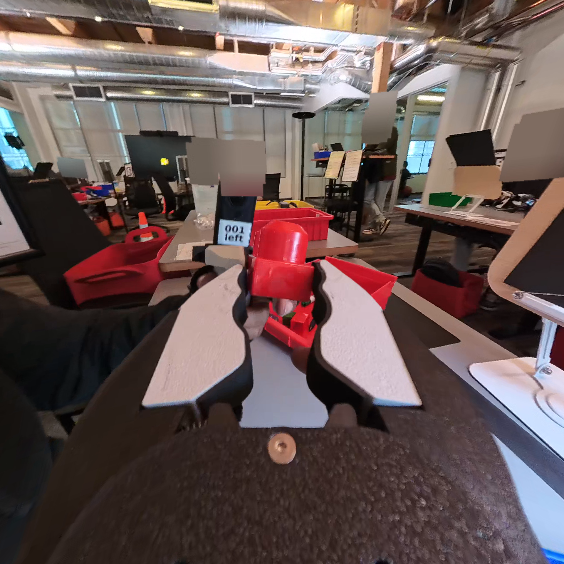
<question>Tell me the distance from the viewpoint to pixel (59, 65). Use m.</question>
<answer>Somewhere near 4.060 metres.</answer>
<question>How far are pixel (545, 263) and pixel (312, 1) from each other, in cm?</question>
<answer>413.5 centimetres or so.</answer>
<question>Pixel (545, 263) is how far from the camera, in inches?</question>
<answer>Close to 13.6 inches.</answer>
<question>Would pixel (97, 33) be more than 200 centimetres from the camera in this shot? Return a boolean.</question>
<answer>True</answer>
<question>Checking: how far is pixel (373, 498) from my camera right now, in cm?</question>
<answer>Somewhere near 4.3 centimetres.</answer>
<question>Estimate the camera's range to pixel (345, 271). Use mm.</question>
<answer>Its depth is about 659 millimetres.</answer>
